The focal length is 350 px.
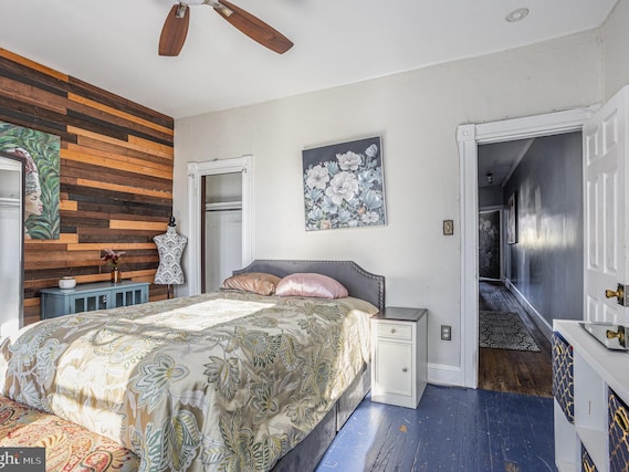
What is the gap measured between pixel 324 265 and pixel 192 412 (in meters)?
2.27

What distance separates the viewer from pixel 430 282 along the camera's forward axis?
9.99ft

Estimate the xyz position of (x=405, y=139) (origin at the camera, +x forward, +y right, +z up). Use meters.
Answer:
(3.18, 0.82, 0.87)

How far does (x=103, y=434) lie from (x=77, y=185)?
2848 millimetres

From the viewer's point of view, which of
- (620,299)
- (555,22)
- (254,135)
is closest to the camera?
(620,299)

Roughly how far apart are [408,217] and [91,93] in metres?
3.37

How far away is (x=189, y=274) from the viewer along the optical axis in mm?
4375

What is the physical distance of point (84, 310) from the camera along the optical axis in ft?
10.6

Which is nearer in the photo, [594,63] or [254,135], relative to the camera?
[594,63]

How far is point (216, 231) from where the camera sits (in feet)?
15.8

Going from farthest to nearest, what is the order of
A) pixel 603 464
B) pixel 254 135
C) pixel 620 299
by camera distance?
1. pixel 254 135
2. pixel 620 299
3. pixel 603 464

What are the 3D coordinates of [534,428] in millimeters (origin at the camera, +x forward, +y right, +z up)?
(2224, 1410, -1232)

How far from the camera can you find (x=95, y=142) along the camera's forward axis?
365 cm

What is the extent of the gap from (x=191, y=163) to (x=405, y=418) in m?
3.63

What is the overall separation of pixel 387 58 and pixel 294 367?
2588 mm

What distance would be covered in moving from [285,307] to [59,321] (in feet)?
4.31

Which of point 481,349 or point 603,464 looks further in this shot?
point 481,349

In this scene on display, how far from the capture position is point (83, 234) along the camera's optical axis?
3543 millimetres

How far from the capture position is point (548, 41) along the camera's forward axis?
8.75ft

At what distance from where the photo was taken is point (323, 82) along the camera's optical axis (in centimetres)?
344

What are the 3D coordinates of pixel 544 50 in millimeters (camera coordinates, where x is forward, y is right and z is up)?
(2690, 1784, 1439)

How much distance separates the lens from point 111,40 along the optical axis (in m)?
2.78
